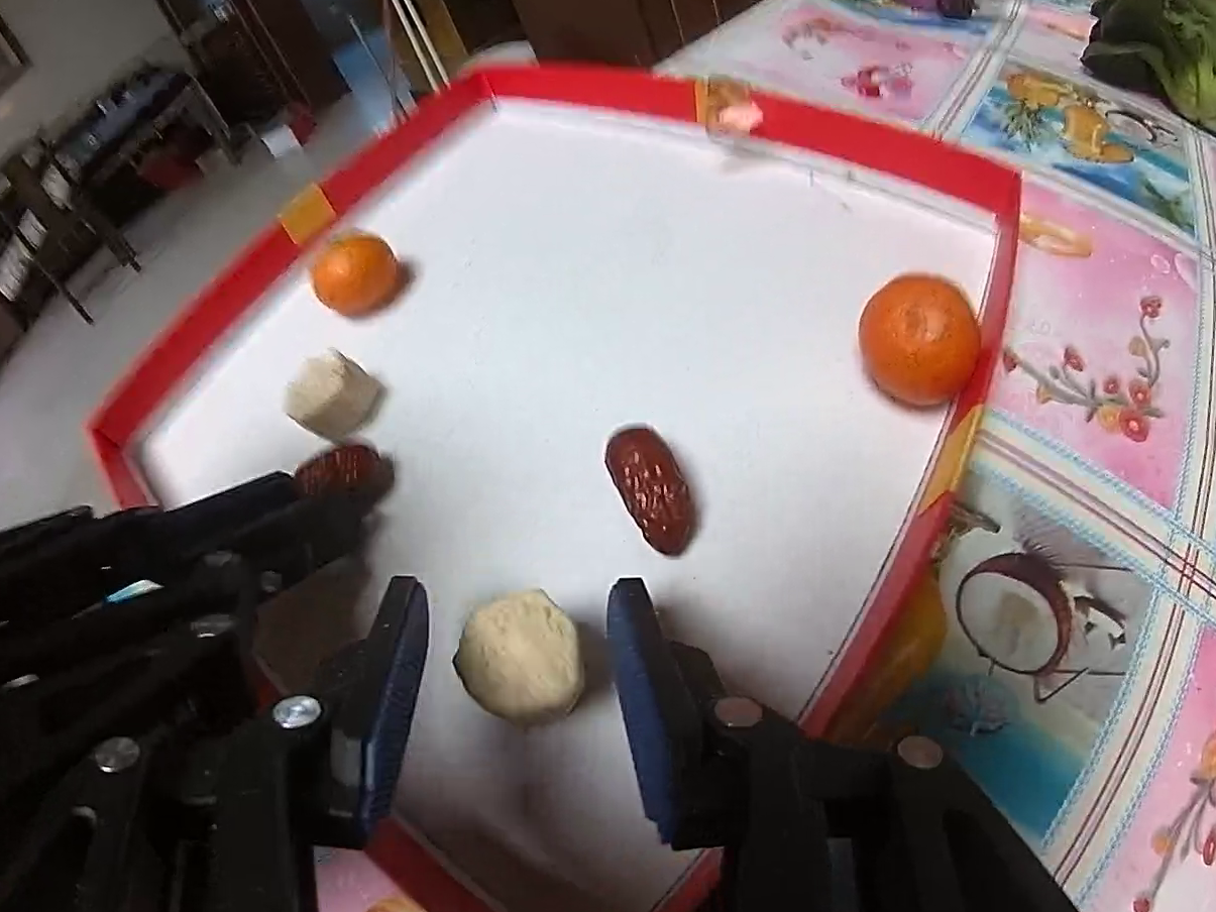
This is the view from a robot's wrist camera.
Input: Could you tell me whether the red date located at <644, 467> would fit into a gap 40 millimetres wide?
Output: Yes
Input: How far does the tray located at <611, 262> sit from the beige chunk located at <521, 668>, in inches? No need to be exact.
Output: 5 inches
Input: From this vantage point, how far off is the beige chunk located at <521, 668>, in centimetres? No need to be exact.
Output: 11 centimetres
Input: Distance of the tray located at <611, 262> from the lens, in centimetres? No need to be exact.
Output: 20 centimetres
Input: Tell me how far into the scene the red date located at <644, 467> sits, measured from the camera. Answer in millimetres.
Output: 137 millimetres
